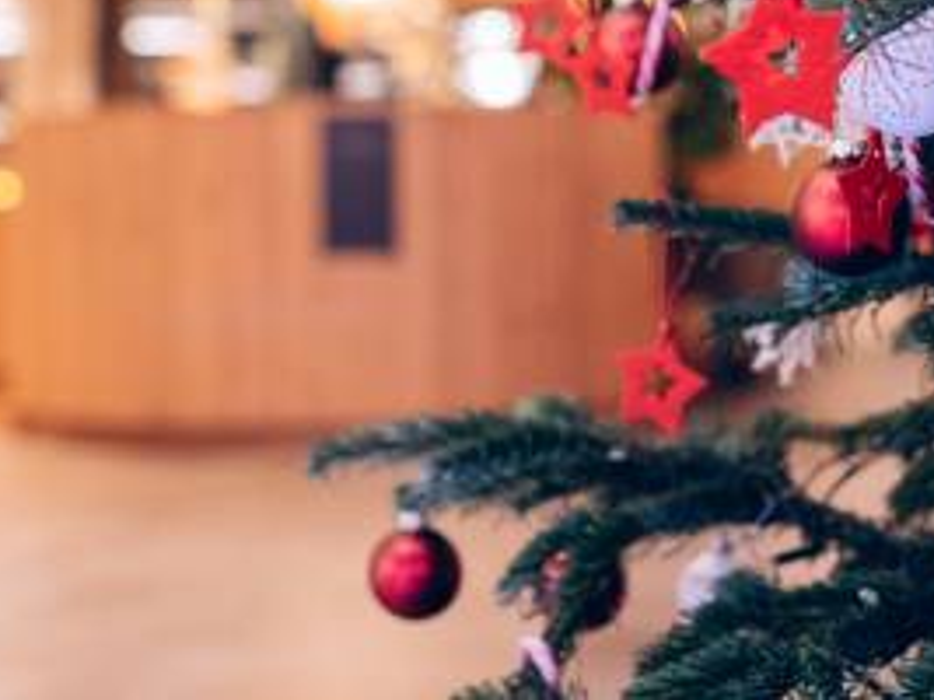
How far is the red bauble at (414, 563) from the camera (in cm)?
169.9
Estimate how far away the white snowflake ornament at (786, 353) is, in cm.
155.6
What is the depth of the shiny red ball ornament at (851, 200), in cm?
131.6
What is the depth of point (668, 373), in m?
1.59
